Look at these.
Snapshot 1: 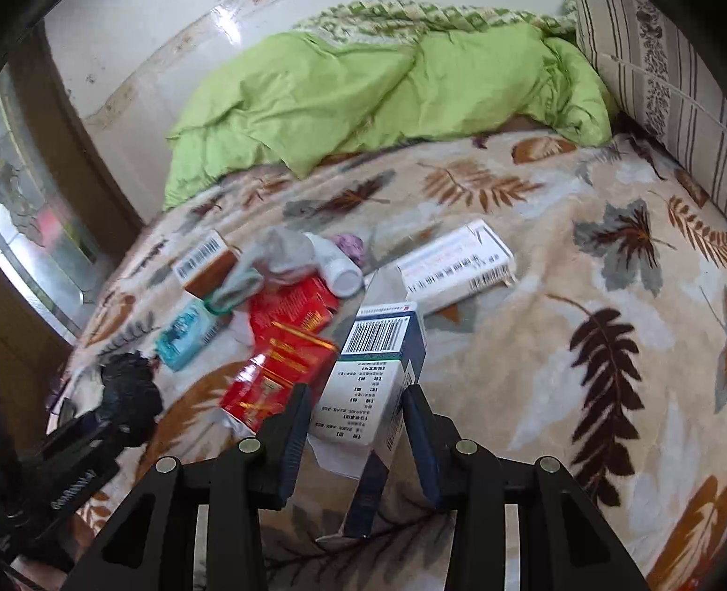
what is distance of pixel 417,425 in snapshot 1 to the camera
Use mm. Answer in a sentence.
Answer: The distance from the camera to pixel 417,425 in snapshot 1 is 89mm.
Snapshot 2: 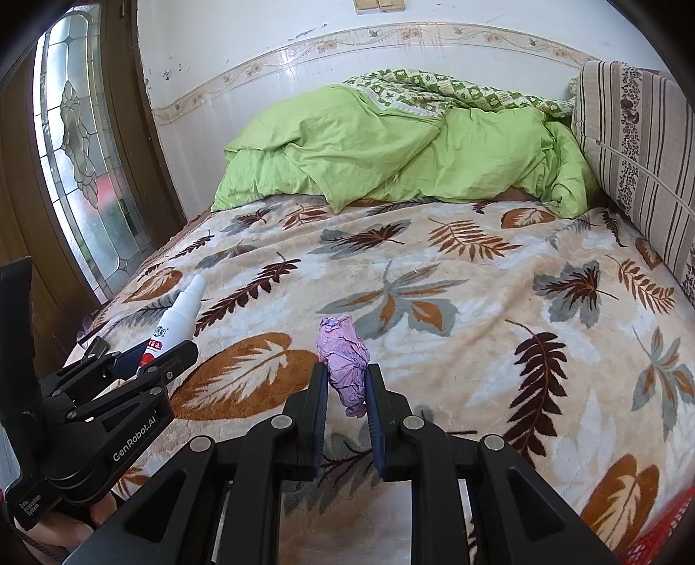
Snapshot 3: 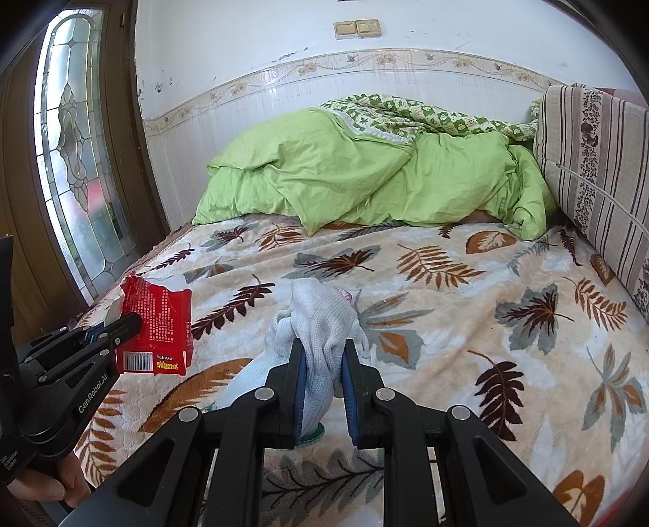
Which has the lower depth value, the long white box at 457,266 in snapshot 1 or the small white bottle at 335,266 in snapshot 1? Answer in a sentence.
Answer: Depth-wise, of the long white box at 457,266 in snapshot 1 and the small white bottle at 335,266 in snapshot 1, the nearer is the long white box.
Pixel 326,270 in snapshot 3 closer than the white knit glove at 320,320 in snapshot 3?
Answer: No.
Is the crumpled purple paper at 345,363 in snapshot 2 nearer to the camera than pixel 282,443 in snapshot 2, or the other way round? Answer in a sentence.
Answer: Comparing pixel 282,443 in snapshot 2 with the crumpled purple paper at 345,363 in snapshot 2, the nearer to the camera is pixel 282,443 in snapshot 2.
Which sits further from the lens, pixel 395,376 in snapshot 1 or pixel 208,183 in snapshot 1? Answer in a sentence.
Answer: Of pixel 208,183 in snapshot 1 and pixel 395,376 in snapshot 1, the one sitting further away is pixel 208,183 in snapshot 1.
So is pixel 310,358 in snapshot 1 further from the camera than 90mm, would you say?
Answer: Yes.
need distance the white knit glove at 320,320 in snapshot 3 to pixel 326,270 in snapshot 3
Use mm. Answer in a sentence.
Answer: As the crow flies, the white knit glove at 320,320 in snapshot 3 to pixel 326,270 in snapshot 3 is 318mm.
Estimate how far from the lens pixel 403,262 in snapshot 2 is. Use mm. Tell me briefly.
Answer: From the lens, pixel 403,262 in snapshot 2 is about 366mm away.
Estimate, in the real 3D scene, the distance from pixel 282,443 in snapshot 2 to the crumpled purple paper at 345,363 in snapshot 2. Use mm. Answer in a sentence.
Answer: The segment joining pixel 282,443 in snapshot 2 and the crumpled purple paper at 345,363 in snapshot 2 has a length of 48mm.
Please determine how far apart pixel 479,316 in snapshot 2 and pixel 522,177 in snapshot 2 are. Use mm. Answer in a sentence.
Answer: From pixel 479,316 in snapshot 2 to pixel 522,177 in snapshot 2 it is 493mm.
